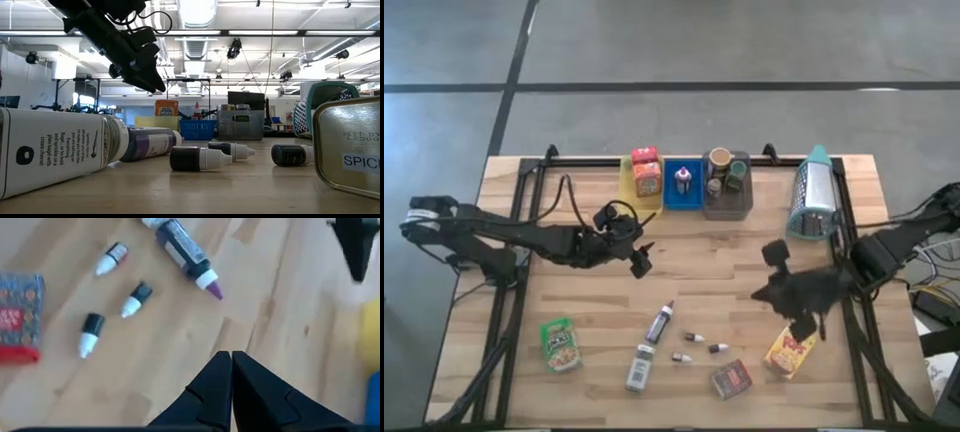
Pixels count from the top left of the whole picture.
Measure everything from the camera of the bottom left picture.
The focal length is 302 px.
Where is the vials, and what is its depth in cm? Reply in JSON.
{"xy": [136, 298], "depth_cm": 34.9}
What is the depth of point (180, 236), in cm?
37.9
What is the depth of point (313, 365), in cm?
43.1
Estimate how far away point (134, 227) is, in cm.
39.8
